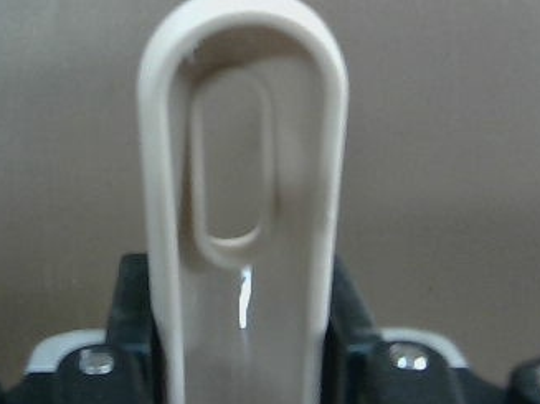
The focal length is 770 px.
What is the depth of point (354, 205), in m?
0.220
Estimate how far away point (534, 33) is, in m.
0.220
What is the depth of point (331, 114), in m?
0.147
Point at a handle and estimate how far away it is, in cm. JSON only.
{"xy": [243, 188], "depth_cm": 21.9}
